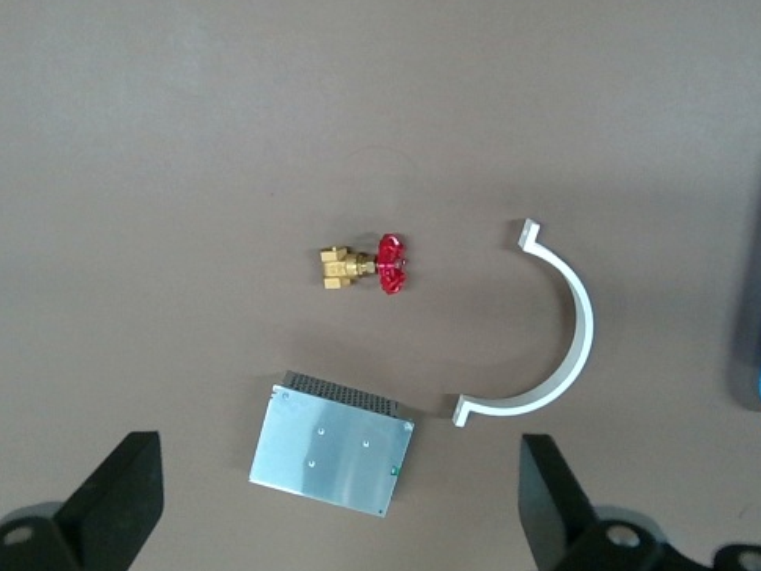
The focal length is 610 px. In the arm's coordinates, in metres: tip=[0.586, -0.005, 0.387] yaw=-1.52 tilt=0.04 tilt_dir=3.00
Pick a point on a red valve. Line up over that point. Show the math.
Red valve: at (393, 261)
Spot straight below the gripper: (370, 251)
Offset right in the picture ≈ 0.020 m
Offset up in the picture ≈ -0.003 m
Picture right, in the arm's axes = (cos(yaw), sin(yaw)) = (cos(-1.52), sin(-1.52)) = (0.051, -0.999)
Picture up, in the arm's axes = (-sin(yaw), cos(yaw)) = (0.999, 0.051)
Move = offset right × picture right + offset up × picture up = 0.020 × (0.051, -0.999) + (-0.003) × (0.999, 0.051) = (-0.002, -0.020) m
Target = tip + move = (0.586, -0.005) + (-0.002, -0.020) = (0.584, -0.025) m
Length of the move = √((-0.002)² + (-0.020)²) = 0.02010 m
Lined up to begin with (within 0.02 m)? 0.02010 ≥ 0.02, so no
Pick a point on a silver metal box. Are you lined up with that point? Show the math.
Silver metal box: at (333, 443)
Spot straight below the gripper: (370, 251)
Offset right in the picture ≈ -0.036 m
Offset up in the picture ≈ -0.168 m
Picture right, in the arm's axes = (cos(yaw), sin(yaw)) = (cos(-1.52), sin(-1.52)) = (0.051, -0.999)
Picture up, in the arm's axes = (-sin(yaw), cos(yaw)) = (0.999, 0.051)
Move = offset right × picture right + offset up × picture up = -0.036 × (0.051, -0.999) + (-0.168) × (0.999, 0.051) = (-0.170, 0.027) m
Target = tip + move = (0.586, -0.005) + (-0.170, 0.027) = (0.416, 0.022) m
Length of the move = √((-0.170)² + 0.027²) = 0.172 m
Lined up (within 0.02 m)? 0.172 ≥ 0.02, so no
